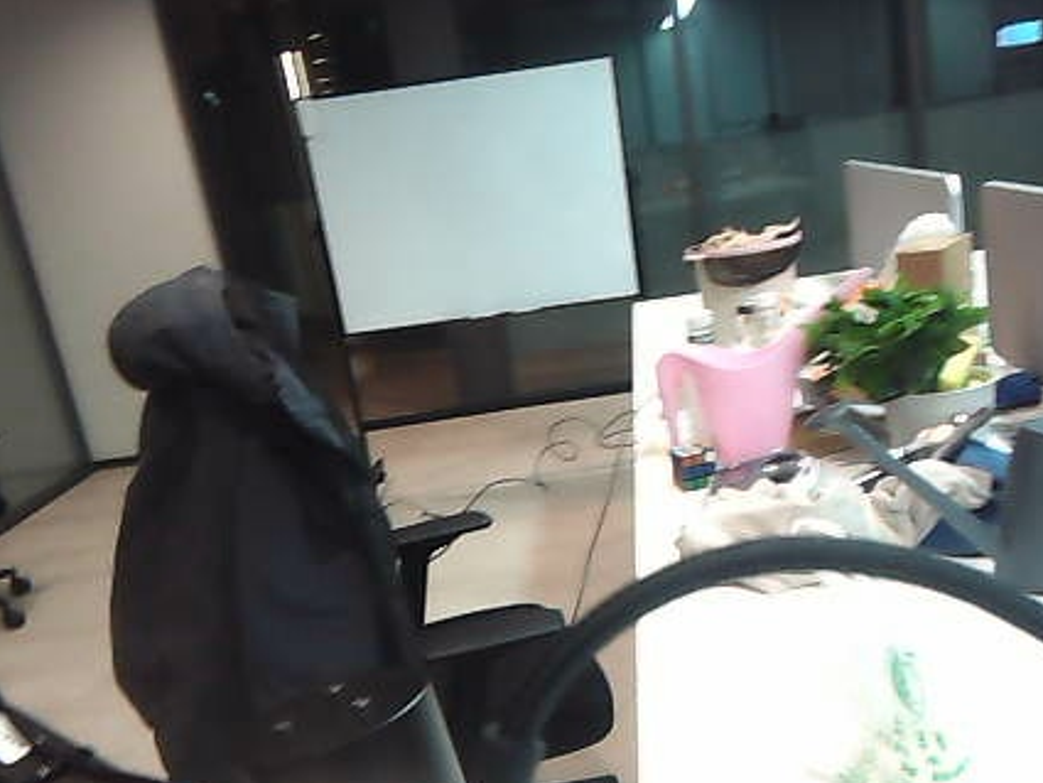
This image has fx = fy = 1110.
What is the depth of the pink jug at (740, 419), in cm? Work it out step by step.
Physical size ≈ 16.4 cm
Endpoints: (728, 347), (747, 459)
Size in the image = √((747 − 728)² + (459 − 347)²) = 114 px
Distance from the camera = focal length × physical size ÷ size in the image = 1110 × 16.4 ÷ 114 = 159.7 cm
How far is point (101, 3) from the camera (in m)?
4.756
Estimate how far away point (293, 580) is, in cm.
158.3
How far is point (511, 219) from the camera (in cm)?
379.8
